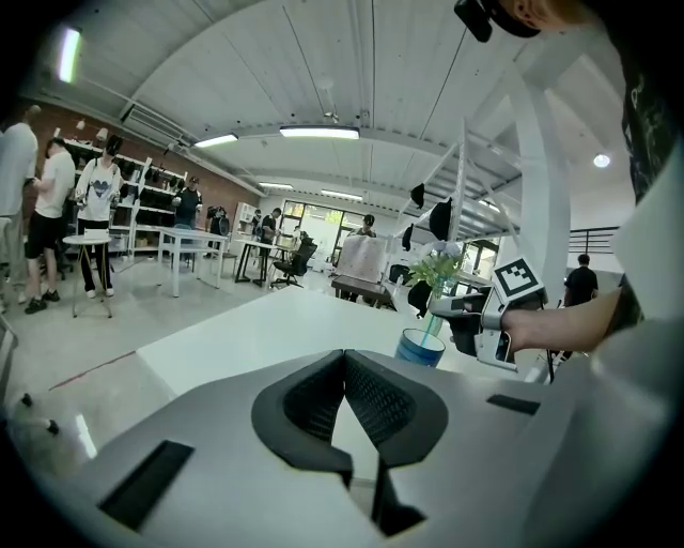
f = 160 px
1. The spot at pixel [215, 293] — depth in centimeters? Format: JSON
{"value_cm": 203}
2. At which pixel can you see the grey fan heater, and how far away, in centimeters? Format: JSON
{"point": null, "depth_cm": null}
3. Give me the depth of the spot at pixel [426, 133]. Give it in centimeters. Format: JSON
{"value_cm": 185}
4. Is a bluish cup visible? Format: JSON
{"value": true}
